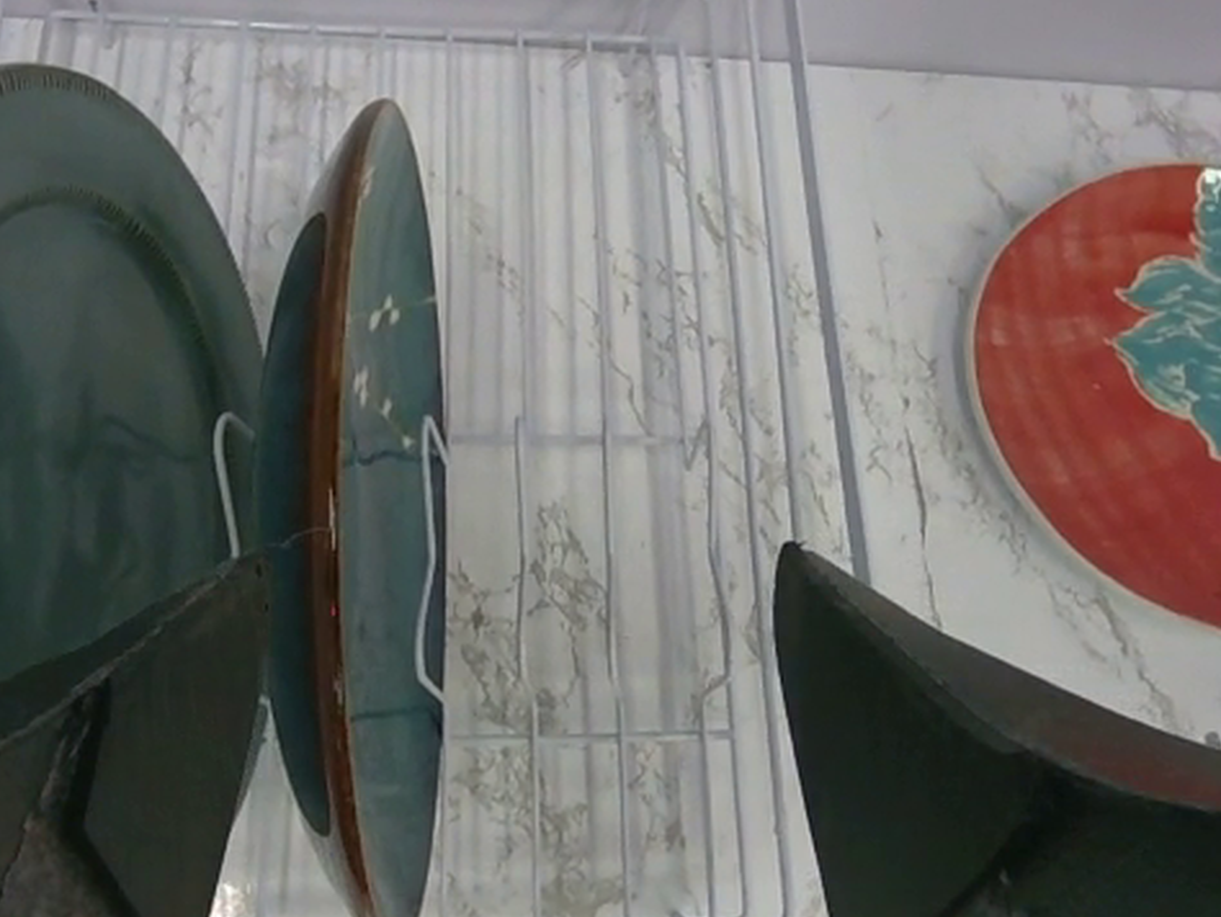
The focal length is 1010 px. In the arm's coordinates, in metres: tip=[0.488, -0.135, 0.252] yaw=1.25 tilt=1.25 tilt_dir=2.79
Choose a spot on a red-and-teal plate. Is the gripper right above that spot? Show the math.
Red-and-teal plate: pixel (1152, 328)
Going straight down, the gripper lands at: (462, 739)
Gap right in the image ≈ 0.296 m
Gap up in the image ≈ 0.174 m
Image right, in the arm's axes = (cos(yaw), sin(yaw)) = (cos(1.25), sin(1.25)) = (0.315, 0.949)
Image up, in the arm's axes = (-sin(yaw), cos(yaw)) = (-0.949, 0.315)
Move = gap right * image right + gap up * image up = 0.296 * (0.315, 0.949) + 0.174 * (-0.949, 0.315) = (-0.072, 0.336) m
Goal = tip + move = (0.488, -0.135) + (-0.072, 0.336) = (0.416, 0.201) m
Length of the move = sqrt((-0.072)^2 + 0.336^2) = 0.344 m
Lined up (within 0.02 m)? 0.344 >= 0.02, so no
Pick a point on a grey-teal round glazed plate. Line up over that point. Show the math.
Grey-teal round glazed plate: pixel (351, 379)
Going straight down, the gripper lands at: (462, 739)
Gap right in the image ≈ -0.029 m
Gap up in the image ≈ 0.043 m
Image right, in the arm's axes = (cos(yaw), sin(yaw)) = (cos(1.25), sin(1.25)) = (0.315, 0.949)
Image up, in the arm's axes = (-sin(yaw), cos(yaw)) = (-0.949, 0.315)
Move = gap right * image right + gap up * image up = -0.029 * (0.315, 0.949) + 0.043 * (-0.949, 0.315) = (-0.050, -0.014) m
Goal = tip + move = (0.488, -0.135) + (-0.050, -0.014) = (0.438, -0.149) m
Length of the move = sqrt((-0.050)^2 + (-0.014)^2) = 0.052 m
Lined up before the move (within 0.02 m)? 0.052 >= 0.02, so no
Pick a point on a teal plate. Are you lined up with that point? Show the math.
Teal plate: pixel (32, 336)
Going straight down, the gripper lands at: (462, 739)
Gap right in the image ≈ -0.109 m
Gap up in the image ≈ 0.075 m
Image right, in the arm's axes = (cos(yaw), sin(yaw)) = (cos(1.25), sin(1.25)) = (0.315, 0.949)
Image up, in the arm's axes = (-sin(yaw), cos(yaw)) = (-0.949, 0.315)
Move = gap right * image right + gap up * image up = -0.109 * (0.315, 0.949) + 0.075 * (-0.949, 0.315) = (-0.106, -0.080) m
Goal = tip + move = (0.488, -0.135) + (-0.106, -0.080) = (0.382, -0.215) m
Length of the move = sqrt((-0.106)^2 + (-0.080)^2) = 0.133 m
Lined up (within 0.02 m)? 0.133 >= 0.02, so no
